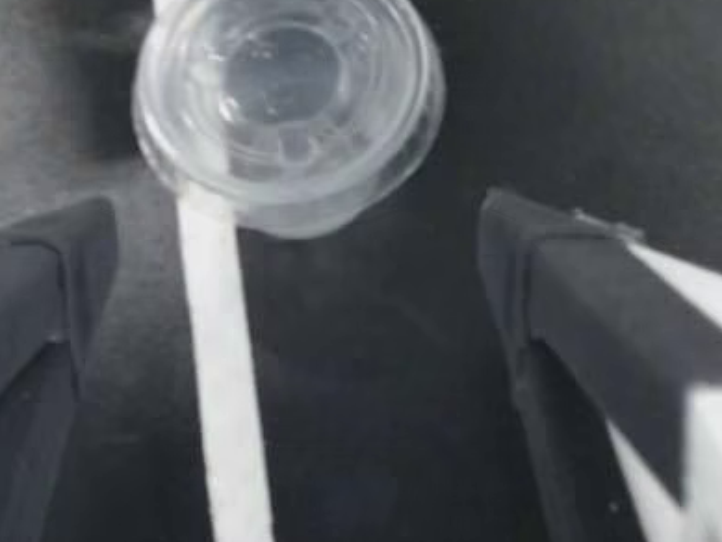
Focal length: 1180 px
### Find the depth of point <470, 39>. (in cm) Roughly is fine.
21 cm, roughly.

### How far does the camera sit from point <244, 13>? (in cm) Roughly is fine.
About 19 cm from the camera.

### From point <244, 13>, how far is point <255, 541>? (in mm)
Estimated: 83 mm.

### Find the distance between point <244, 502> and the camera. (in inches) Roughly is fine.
It's roughly 7 in from the lens.

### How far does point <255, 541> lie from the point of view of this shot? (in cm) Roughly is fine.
18 cm from the camera.

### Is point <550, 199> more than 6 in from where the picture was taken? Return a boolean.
True

